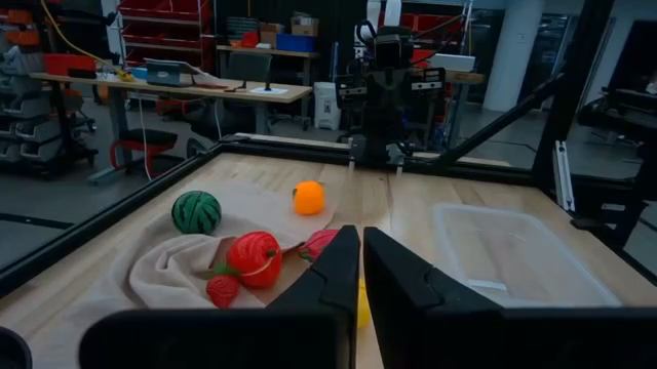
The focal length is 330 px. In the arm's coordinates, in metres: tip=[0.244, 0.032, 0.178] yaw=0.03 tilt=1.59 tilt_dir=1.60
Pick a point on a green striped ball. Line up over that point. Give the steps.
Green striped ball: pixel (197, 208)
Where the gripper would land: below the image
Offset right in the image ≈ -0.171 m
Offset up in the image ≈ 0.295 m
Image right, in the arm's axes = (cos(yaw), sin(yaw)) = (cos(0.03), sin(0.03)) = (1.000, 0.030)
Image up, in the arm's axes = (-sin(yaw), cos(yaw)) = (-0.030, 1.000)
Move = offset right × image right + offset up × image up = -0.171 × (1.000, 0.030) + 0.295 × (-0.030, 1.000) = (-0.180, 0.290) m
Goal = tip + move = (0.244, 0.032) + (-0.180, 0.290) = (0.064, 0.322) m
Length of the move = √((-0.180)² + 0.290²) = 0.341 m
Lined up before moving (within 0.02 m)? 0.341 ≥ 0.02, so no
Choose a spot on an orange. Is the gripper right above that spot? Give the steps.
Orange: pixel (309, 191)
Where the gripper would land: below the image
Offset right in the image ≈ -0.033 m
Offset up in the image ≈ 0.389 m
Image right, in the arm's axes = (cos(yaw), sin(yaw)) = (cos(0.03), sin(0.03)) = (1.000, 0.030)
Image up, in the arm's axes = (-sin(yaw), cos(yaw)) = (-0.030, 1.000)
Move = offset right × image right + offset up × image up = -0.033 × (1.000, 0.030) + 0.389 × (-0.030, 1.000) = (-0.045, 0.388) m
Goal = tip + move = (0.244, 0.032) + (-0.045, 0.388) = (0.199, 0.420) m
Length of the move = √((-0.045)² + 0.388²) = 0.391 m
Lined up (within 0.02 m)? 0.391 ≥ 0.02, so no
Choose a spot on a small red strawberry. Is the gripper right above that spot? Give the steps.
Small red strawberry: pixel (222, 287)
Where the gripper would land: below the image
Offset right in the image ≈ -0.106 m
Offset up in the image ≈ 0.183 m
Image right, in the arm's axes = (cos(yaw), sin(yaw)) = (cos(0.03), sin(0.03)) = (1.000, 0.030)
Image up, in the arm's axes = (-sin(yaw), cos(yaw)) = (-0.030, 1.000)
Move = offset right × image right + offset up × image up = -0.106 × (1.000, 0.030) + 0.183 × (-0.030, 1.000) = (-0.111, 0.180) m
Goal = tip + move = (0.244, 0.032) + (-0.111, 0.180) = (0.133, 0.212) m
Length of the move = √((-0.111)² + 0.180²) = 0.211 m
Lined up (within 0.02 m)? 0.211 ≥ 0.02, so no
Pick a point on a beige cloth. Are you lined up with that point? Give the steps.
Beige cloth: pixel (151, 280)
Where the gripper would land: below the image
Offset right in the image ≈ -0.175 m
Offset up in the image ≈ 0.180 m
Image right, in the arm's axes = (cos(yaw), sin(yaw)) = (cos(0.03), sin(0.03)) = (1.000, 0.030)
Image up, in the arm's axes = (-sin(yaw), cos(yaw)) = (-0.030, 1.000)
Move = offset right × image right + offset up × image up = -0.175 × (1.000, 0.030) + 0.180 × (-0.030, 1.000) = (-0.180, 0.175) m
Goal = tip + move = (0.244, 0.032) + (-0.180, 0.175) = (0.064, 0.207) m
Length of the move = √((-0.180)² + 0.175²) = 0.251 m
Lined up (within 0.02 m)? 0.251 ≥ 0.02, so no
